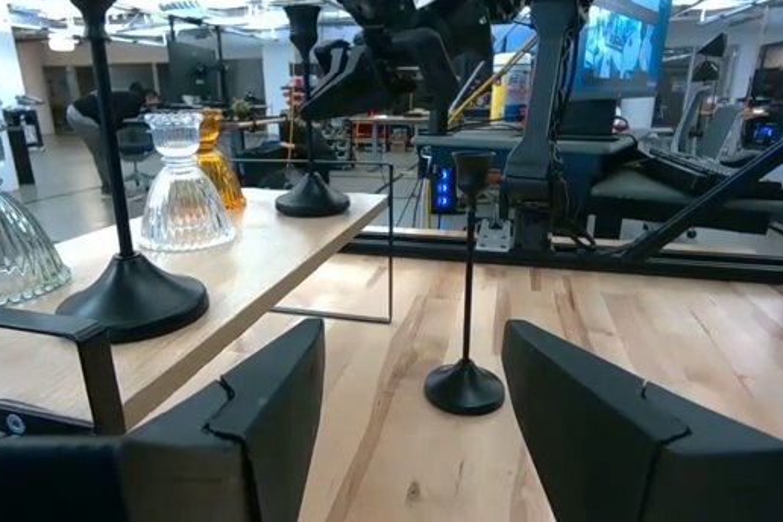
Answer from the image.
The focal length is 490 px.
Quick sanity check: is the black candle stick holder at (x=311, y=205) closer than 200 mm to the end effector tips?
no

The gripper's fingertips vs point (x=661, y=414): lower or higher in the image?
higher

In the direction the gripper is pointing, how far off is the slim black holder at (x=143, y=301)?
about 12.3 cm

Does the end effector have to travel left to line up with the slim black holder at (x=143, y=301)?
yes

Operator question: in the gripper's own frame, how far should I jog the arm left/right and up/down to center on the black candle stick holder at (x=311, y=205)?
6.7 cm to the left, 5.9 cm down

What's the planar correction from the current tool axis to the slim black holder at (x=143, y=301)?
12.4 cm to the left, 5.0 cm down

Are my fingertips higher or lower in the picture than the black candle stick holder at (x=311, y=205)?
lower

